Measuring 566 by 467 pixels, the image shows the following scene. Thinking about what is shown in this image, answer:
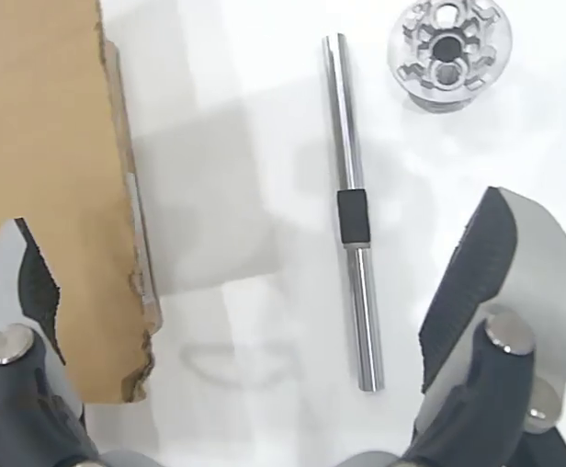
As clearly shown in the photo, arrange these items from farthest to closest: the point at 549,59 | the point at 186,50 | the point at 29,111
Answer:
the point at 186,50 > the point at 549,59 > the point at 29,111

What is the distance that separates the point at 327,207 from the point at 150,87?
17.2 cm

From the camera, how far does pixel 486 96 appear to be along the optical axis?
0.871ft

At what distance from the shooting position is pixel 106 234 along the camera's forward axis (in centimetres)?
15.1

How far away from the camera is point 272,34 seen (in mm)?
308

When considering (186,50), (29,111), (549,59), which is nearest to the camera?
(29,111)

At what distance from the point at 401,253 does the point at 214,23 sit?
215mm

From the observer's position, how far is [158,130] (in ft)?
1.125

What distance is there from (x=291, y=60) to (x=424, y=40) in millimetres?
109

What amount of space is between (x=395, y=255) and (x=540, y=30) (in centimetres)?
16.2

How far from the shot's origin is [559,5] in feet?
0.811

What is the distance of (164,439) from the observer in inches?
13.84

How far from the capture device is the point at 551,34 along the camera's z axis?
25.0 centimetres

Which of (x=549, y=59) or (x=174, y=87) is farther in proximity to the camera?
(x=174, y=87)

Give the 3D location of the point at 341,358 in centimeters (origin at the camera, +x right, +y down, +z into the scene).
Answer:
(3.7, 8.4, 30.6)

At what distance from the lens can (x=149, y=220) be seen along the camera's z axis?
1.144 ft

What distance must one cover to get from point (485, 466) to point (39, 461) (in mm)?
66

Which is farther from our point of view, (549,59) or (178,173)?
(178,173)

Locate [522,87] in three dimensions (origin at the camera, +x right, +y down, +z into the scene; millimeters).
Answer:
(143, -83, 259)

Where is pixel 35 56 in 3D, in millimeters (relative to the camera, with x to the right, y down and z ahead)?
(-95, -65, 160)

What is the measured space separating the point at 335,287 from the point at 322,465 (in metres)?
0.116

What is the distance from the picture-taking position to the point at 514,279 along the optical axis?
0.081m
